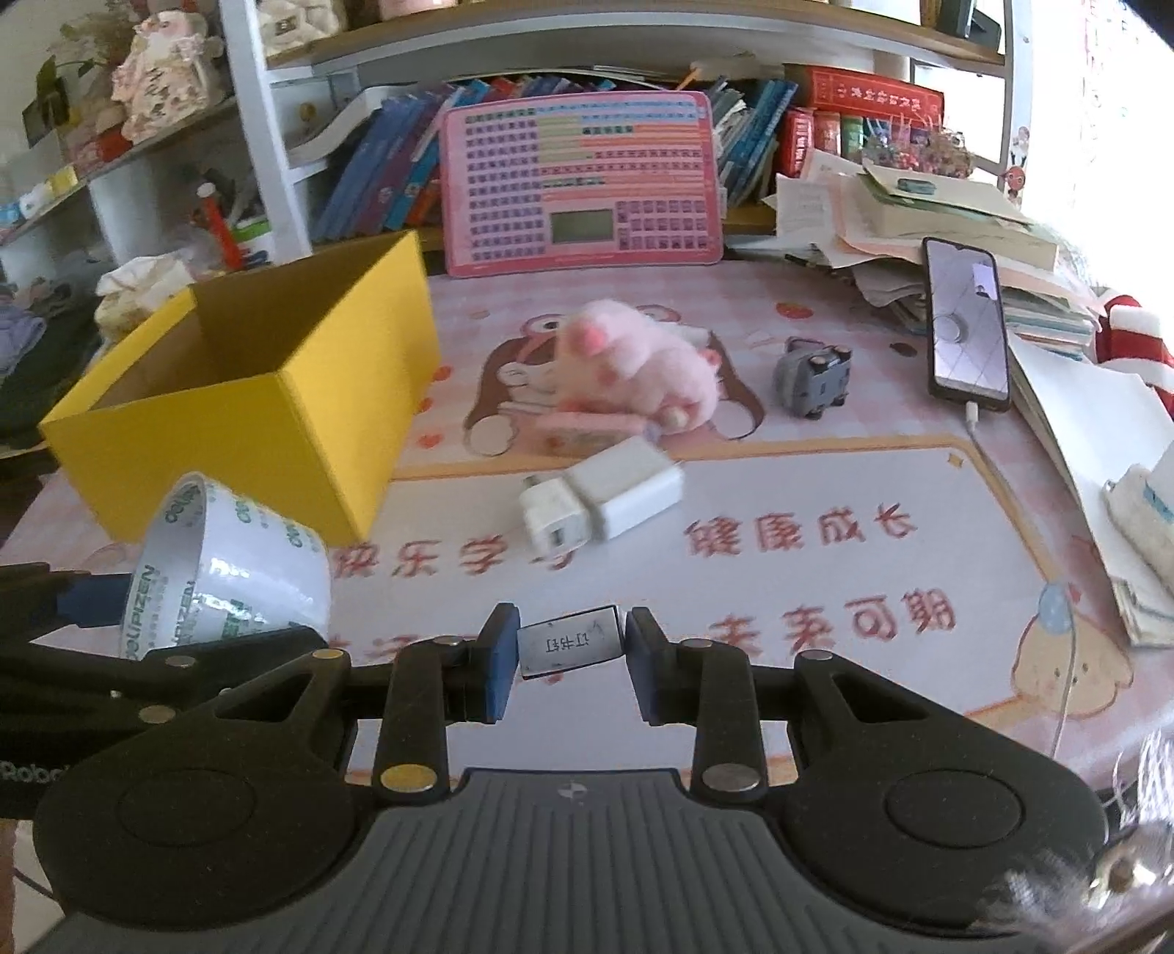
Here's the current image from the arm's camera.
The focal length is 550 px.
Is it a mistake to think the pink plush pig is larger in real life than the pink toy tablet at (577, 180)?
yes

In a NumPy image array indexed as img[row, col] with row 0 at the top, is the row index of the pink toy tablet smaller than that of the pink plush pig?
yes

Which of the pink toy tablet or the pink plush pig would throw a shadow covering less area if both stood equally far from a single light?
the pink plush pig

In OpenGL-style texture coordinates with v = 0 at the bottom of the image, which has the greater v, the pink toy tablet or the pink plush pig?
the pink toy tablet

If the pink toy tablet and the pink plush pig were towed in a line straight toward the camera, would the pink plush pig be in front?
yes

Suppose a lens blur is added that grows stronger with distance from the camera. Which of the pink plush pig or the pink toy tablet would be more blurred?
the pink toy tablet

